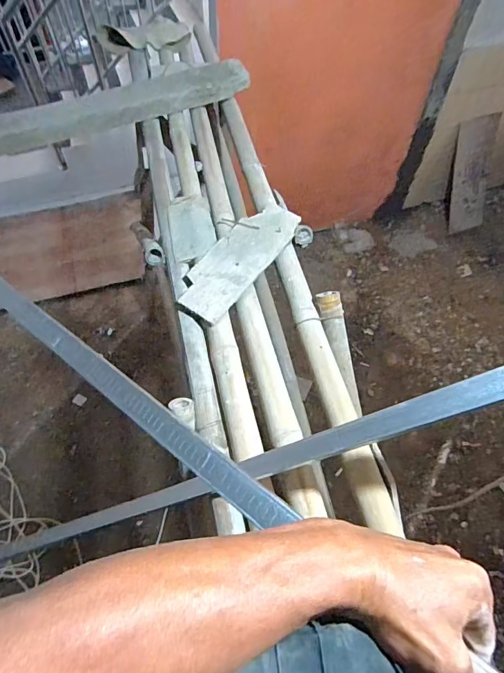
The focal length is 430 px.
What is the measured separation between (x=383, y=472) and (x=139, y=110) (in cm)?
115.8

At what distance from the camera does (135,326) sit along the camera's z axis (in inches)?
109.77

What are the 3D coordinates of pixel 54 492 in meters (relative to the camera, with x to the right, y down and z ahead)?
(-1.091, 0.859, 2.362)

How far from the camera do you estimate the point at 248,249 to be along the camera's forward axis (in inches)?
38.23

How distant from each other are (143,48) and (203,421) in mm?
1370

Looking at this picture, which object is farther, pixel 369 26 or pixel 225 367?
pixel 369 26

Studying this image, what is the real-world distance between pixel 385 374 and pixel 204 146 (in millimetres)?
1700

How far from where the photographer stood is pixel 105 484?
2.43 m

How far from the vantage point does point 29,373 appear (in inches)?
98.86

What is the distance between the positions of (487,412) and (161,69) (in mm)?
2385

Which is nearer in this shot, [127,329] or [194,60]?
[194,60]

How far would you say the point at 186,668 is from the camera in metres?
0.19

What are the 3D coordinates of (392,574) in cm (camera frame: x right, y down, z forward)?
(8.5, 14.4, 25.9)

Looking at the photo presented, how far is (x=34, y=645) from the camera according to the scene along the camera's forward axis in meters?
0.17

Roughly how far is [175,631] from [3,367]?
2734 mm

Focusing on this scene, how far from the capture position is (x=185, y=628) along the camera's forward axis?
0.19 m

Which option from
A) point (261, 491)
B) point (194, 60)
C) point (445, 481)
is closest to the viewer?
point (261, 491)

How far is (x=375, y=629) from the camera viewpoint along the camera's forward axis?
0.821 ft

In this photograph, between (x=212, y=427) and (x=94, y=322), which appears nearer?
(x=212, y=427)

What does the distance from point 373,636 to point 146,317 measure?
105.83 inches

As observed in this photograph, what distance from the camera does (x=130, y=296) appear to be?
283.6 centimetres

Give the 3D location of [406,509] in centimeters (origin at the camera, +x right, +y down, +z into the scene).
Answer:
(79.8, 89.0, 220.5)

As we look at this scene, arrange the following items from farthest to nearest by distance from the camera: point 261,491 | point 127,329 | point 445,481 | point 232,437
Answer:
point 127,329
point 445,481
point 232,437
point 261,491
